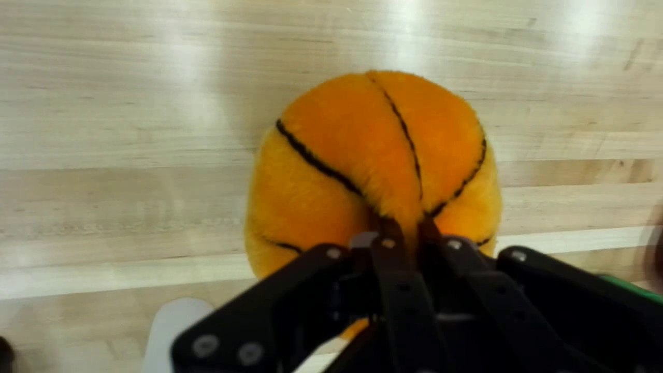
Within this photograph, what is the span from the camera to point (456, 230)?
0.156 metres

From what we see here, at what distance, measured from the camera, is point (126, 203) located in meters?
0.269

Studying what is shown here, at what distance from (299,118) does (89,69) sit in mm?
151

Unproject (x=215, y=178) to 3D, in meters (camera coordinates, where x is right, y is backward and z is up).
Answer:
(-0.085, -0.276, 0.006)

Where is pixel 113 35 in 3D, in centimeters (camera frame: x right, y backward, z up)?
(-12.8, -22.3, 8.9)

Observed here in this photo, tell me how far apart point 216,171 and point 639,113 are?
366mm

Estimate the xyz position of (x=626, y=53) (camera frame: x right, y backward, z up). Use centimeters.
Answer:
(23.7, -30.7, 10.9)

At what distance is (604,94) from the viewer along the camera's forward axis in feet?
1.051

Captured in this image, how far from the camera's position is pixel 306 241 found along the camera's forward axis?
15.4cm

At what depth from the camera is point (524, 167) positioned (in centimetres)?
33.6

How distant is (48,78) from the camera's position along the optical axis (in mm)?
225

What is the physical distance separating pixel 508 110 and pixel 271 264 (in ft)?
0.791

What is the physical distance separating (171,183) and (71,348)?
175mm

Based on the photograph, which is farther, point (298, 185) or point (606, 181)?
point (606, 181)

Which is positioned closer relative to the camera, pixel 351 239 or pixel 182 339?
pixel 182 339

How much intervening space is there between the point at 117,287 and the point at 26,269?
2.38 inches

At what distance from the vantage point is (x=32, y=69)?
221 mm

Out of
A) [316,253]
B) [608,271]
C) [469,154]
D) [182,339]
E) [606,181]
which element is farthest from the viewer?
[608,271]

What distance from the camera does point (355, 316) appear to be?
0.125 meters

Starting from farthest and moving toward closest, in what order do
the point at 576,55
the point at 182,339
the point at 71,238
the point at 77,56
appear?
the point at 576,55 > the point at 71,238 > the point at 77,56 > the point at 182,339

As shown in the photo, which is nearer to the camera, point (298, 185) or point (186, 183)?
point (298, 185)

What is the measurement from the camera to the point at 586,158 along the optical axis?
348 mm

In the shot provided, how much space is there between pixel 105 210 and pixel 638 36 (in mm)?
428
